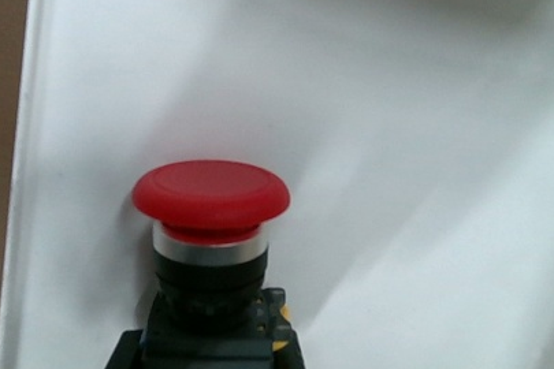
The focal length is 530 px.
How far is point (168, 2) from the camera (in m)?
0.13
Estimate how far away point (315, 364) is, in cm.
18.4
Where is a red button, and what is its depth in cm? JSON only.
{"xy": [205, 200], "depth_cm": 12.6}
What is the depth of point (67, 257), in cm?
15.8
